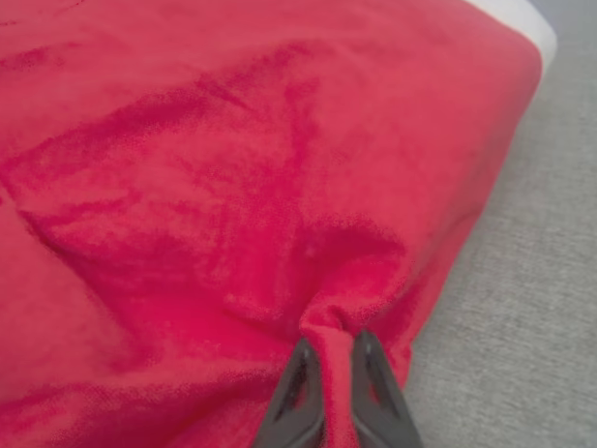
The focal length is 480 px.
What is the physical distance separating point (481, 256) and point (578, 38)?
11.5cm

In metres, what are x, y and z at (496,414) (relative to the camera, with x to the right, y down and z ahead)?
(0.043, 0.041, 0.097)

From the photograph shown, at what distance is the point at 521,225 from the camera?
12.8cm

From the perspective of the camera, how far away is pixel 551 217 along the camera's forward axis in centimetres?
12.8

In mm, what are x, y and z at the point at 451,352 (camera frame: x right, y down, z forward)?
(36, 30, 108)

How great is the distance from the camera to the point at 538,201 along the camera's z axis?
13.3 centimetres

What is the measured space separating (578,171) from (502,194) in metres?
0.023

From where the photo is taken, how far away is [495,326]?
0.110 m

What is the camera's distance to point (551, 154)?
0.144 metres

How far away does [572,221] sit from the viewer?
0.413 feet

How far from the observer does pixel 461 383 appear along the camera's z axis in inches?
4.05

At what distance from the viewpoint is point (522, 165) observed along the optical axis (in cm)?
14.3

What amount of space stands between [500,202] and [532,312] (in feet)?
0.119

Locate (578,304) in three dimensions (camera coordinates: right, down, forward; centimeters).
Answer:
(6.7, 1.9, 11.0)

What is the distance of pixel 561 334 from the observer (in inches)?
4.15
